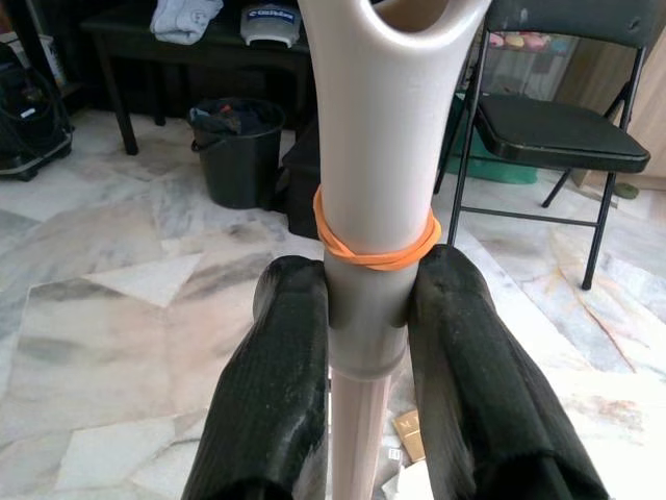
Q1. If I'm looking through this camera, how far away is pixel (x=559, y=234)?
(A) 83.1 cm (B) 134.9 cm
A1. B

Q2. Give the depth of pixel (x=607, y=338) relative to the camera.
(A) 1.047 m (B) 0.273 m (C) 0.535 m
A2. A

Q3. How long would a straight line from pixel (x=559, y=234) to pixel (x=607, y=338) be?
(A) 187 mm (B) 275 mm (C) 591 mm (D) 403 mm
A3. D

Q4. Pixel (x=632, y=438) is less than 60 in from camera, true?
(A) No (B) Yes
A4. B

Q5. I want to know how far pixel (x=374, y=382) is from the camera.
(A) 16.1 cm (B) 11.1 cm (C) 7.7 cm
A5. B

